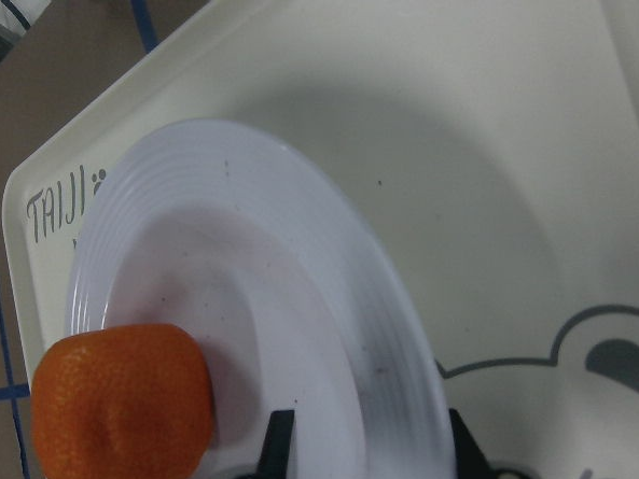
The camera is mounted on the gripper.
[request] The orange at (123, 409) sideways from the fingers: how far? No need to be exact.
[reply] left by 8 centimeters
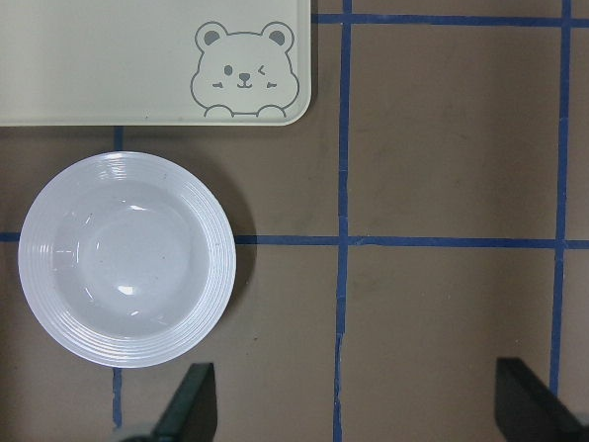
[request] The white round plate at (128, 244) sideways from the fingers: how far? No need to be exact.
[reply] left by 22 centimeters
